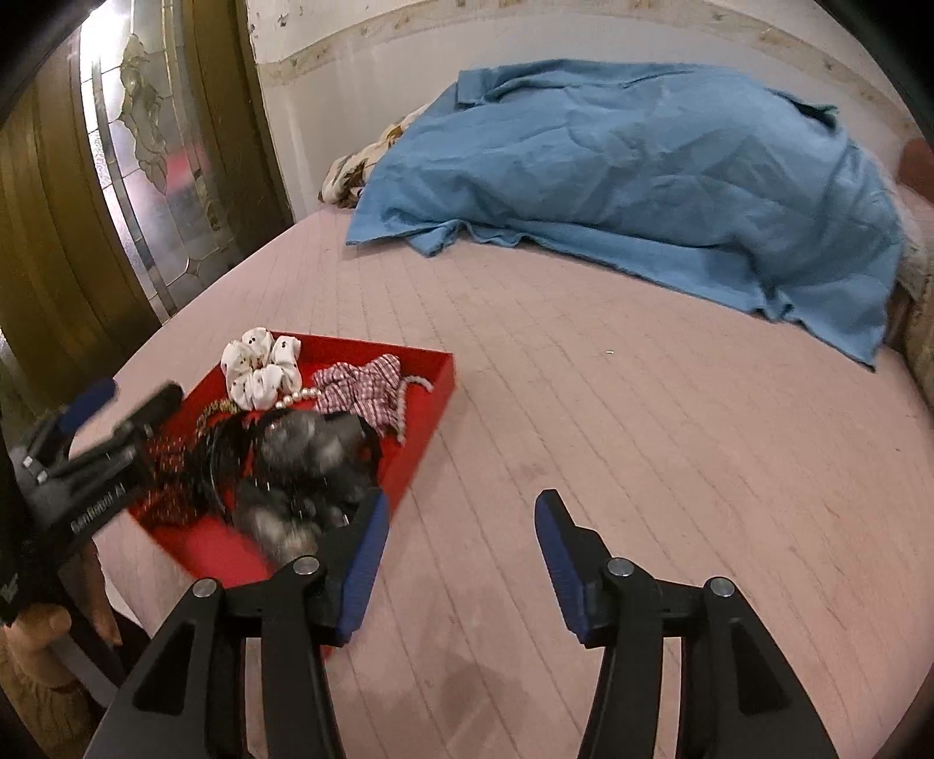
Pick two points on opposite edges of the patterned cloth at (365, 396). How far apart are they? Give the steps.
True span ≈ 6.3 cm
Edge pixels: (317, 403), (397, 392)
Span in the image = √((397 − 317)² + (403 − 392)²) = 81 px
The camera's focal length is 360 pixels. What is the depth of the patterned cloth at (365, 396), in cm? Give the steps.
Depth = focal length × true span / span in the image = 360 × 6.3 / 81 = 28.0 cm
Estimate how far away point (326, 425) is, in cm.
19.8
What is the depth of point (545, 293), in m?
0.404
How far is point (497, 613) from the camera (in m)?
0.176
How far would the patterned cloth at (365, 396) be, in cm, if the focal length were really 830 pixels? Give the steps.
Depth = focal length × true span / span in the image = 830 × 6.3 / 81 = 64.6 cm
